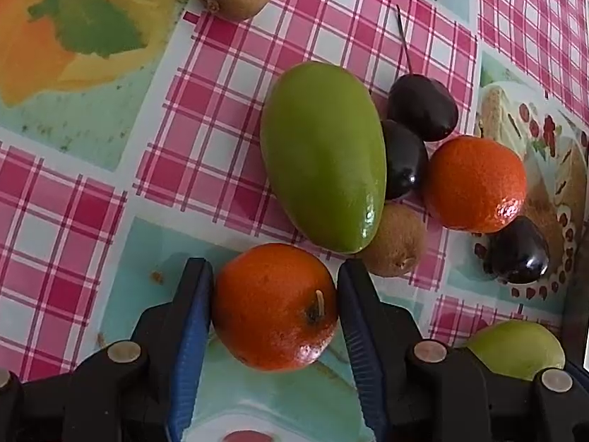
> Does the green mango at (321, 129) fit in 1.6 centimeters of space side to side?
No
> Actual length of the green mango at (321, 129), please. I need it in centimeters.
5.3 centimeters
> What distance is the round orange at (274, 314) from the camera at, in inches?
4.1 inches
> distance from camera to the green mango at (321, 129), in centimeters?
11.6 centimeters
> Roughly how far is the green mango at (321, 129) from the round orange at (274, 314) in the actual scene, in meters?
0.050 meters
